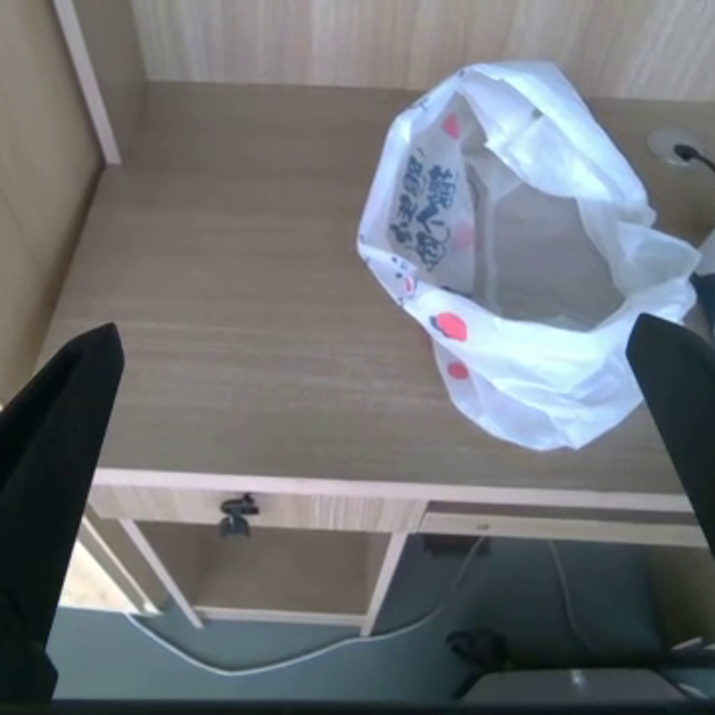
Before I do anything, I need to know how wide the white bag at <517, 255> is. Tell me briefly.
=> Approximately 27.3 centimeters.
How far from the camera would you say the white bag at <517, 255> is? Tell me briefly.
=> Close to 59.2 centimeters.
